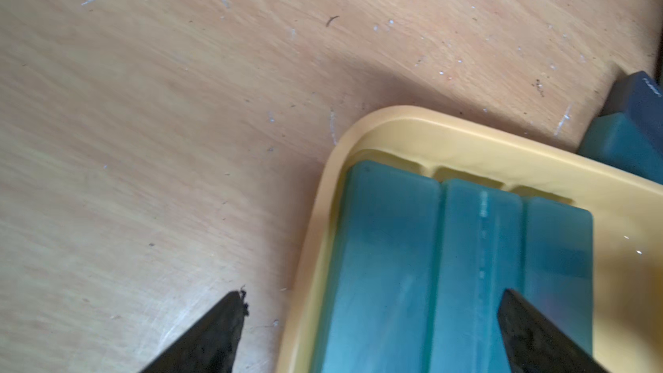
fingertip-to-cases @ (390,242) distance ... 74 millimeters.
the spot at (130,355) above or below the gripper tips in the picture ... Below.
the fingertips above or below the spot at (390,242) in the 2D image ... Below.
